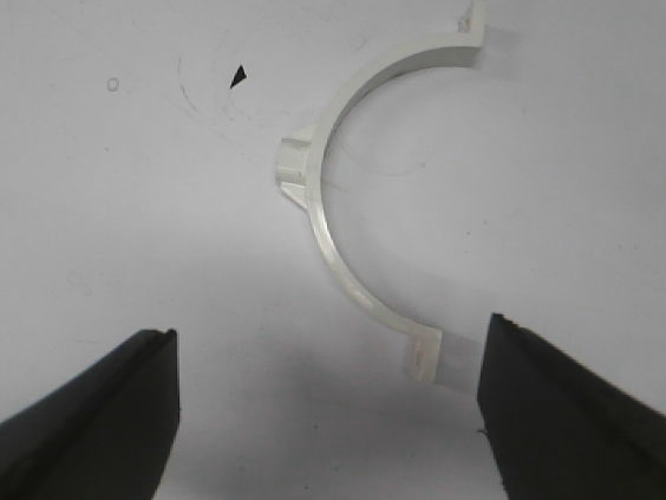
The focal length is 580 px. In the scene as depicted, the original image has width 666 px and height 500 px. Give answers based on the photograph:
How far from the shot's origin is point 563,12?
249 mm

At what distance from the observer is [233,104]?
24.1cm

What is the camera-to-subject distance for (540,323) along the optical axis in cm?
23.6

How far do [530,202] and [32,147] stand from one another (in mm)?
206

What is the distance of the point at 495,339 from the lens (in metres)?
0.117

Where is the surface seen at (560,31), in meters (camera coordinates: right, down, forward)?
(0.098, -0.094, 0.249)

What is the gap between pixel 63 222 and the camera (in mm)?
235

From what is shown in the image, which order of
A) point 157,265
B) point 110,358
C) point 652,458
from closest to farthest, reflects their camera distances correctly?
point 652,458 < point 110,358 < point 157,265

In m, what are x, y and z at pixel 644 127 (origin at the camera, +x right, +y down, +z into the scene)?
(0.132, -0.052, 0.246)

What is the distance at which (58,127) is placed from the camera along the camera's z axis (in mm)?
238

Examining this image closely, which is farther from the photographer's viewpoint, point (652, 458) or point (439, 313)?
point (439, 313)

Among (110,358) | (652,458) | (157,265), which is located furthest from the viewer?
(157,265)

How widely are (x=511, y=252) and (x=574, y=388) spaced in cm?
15.6

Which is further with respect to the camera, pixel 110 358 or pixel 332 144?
pixel 332 144

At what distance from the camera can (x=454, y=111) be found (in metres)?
0.244

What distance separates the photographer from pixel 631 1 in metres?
0.251

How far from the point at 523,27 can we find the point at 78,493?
0.243m

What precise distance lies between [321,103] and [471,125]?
2.52 inches

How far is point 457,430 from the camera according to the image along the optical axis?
23.2cm

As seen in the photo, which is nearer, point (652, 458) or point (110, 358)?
point (652, 458)

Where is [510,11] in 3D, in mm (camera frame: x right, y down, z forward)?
(77, -103, 249)

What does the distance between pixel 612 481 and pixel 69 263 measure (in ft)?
0.699

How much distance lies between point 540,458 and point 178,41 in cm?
21.4
